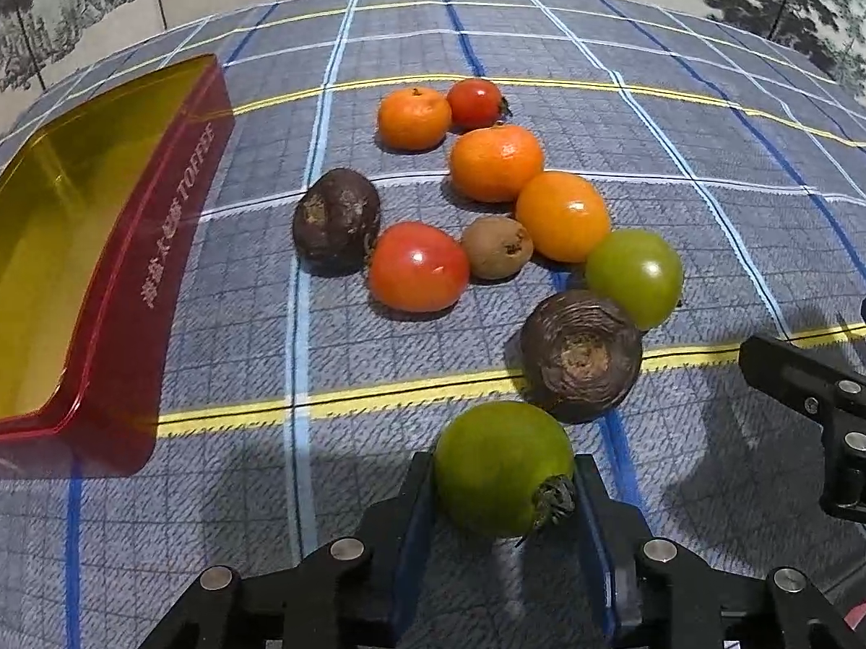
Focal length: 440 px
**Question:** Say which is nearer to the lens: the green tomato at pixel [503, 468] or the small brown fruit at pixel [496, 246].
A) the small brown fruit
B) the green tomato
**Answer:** B) the green tomato

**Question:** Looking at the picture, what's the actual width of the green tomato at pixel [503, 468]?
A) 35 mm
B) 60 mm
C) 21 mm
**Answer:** A) 35 mm

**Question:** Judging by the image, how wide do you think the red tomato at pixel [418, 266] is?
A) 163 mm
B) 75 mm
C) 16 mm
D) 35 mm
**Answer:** D) 35 mm

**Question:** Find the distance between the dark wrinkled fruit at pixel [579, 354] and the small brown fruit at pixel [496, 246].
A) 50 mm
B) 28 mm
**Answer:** A) 50 mm

